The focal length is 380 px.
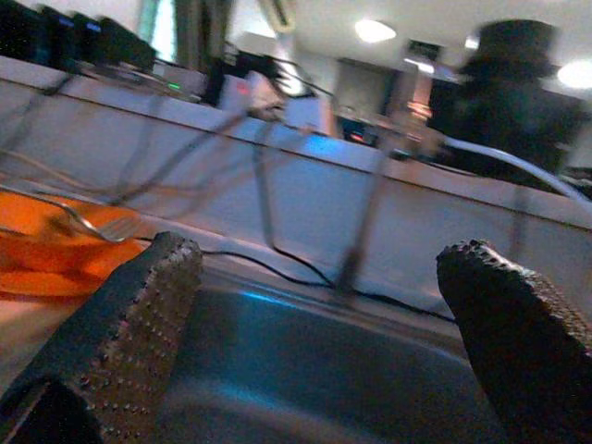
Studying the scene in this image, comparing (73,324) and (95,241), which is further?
(95,241)

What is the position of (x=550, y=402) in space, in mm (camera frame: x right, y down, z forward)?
(44, 32, 63)

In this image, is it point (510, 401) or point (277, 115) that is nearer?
point (510, 401)

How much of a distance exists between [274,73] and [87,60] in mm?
346

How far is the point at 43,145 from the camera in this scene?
62.9 centimetres

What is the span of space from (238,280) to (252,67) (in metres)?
0.343

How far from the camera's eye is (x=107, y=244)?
0.424m

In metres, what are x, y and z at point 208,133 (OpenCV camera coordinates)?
(-0.129, -0.129, 0.574)

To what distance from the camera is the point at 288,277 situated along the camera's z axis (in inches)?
22.88

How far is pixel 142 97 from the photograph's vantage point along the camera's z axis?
57.8 centimetres

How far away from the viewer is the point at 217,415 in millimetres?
502

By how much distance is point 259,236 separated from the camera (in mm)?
595

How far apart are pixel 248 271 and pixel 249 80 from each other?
0.298m

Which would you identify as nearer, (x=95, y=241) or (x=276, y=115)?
(x=95, y=241)

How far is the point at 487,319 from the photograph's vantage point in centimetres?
8.0

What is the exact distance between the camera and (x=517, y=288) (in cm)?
7.3

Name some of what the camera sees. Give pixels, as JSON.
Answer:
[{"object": "dark basin", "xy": [305, 371]}, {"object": "fork", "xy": [101, 232]}]

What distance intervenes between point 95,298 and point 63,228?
51.3cm
